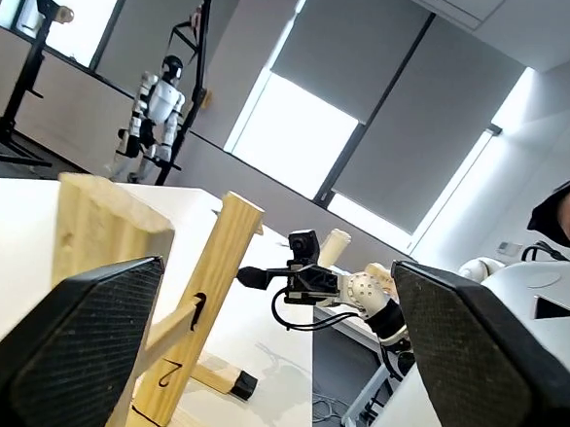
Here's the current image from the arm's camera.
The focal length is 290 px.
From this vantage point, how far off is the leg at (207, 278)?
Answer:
About 9.2 inches
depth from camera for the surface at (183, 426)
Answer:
About 10.4 inches
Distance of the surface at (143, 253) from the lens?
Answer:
About 3.9 inches
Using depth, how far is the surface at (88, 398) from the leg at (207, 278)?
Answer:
About 6.9 inches
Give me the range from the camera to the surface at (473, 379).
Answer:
About 2.3 inches
